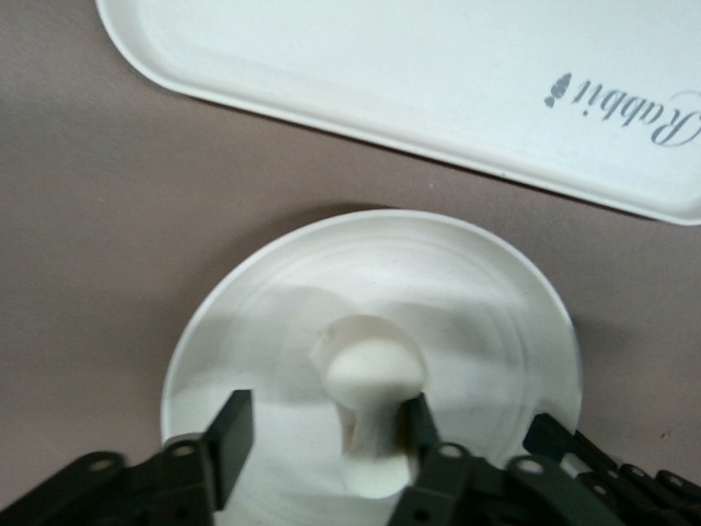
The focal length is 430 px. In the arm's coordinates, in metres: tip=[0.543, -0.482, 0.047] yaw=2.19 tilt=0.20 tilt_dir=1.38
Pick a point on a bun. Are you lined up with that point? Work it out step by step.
Bun: at (370, 382)
Going straight down, the gripper lands at: (319, 374)
Offset right in the picture ≈ 0.015 m
Offset up in the picture ≈ 0.025 m
Picture right, in the arm's axes = (cos(yaw), sin(yaw)) = (cos(2.19), sin(2.19)) = (-0.580, 0.814)
Picture up, in the arm's axes = (-sin(yaw), cos(yaw)) = (-0.814, -0.580)
Move = offset right · picture right + offset up · picture up = 0.015 · (-0.580, 0.814) + 0.025 · (-0.814, -0.580) = (-0.029, -0.002) m
New position = tip + move = (0.543, -0.482) + (-0.029, -0.002) = (0.514, -0.484) m
Distance to move = √((-0.029)² + (-0.002)²) = 0.029 m
Lined up (within 0.02 m)? 0.029 ≥ 0.02, so no
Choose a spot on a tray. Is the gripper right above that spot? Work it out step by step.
Tray: at (438, 65)
Going straight down, the gripper lands at: (319, 374)
Offset right in the picture ≈ 0.058 m
Offset up in the picture ≈ 0.140 m
Picture right, in the arm's axes = (cos(yaw), sin(yaw)) = (cos(2.19), sin(2.19)) = (-0.580, 0.814)
Picture up, in the arm's axes = (-sin(yaw), cos(yaw)) = (-0.814, -0.580)
Move = offset right · picture right + offset up · picture up = 0.058 · (-0.580, 0.814) + 0.140 · (-0.814, -0.580) = (-0.148, -0.034) m
New position = tip + move = (0.543, -0.482) + (-0.148, -0.034) = (0.395, -0.516) m
Distance to move = √((-0.148)² + (-0.034)²) = 0.152 m
Lined up (within 0.02 m)? 0.152 ≥ 0.02, so no
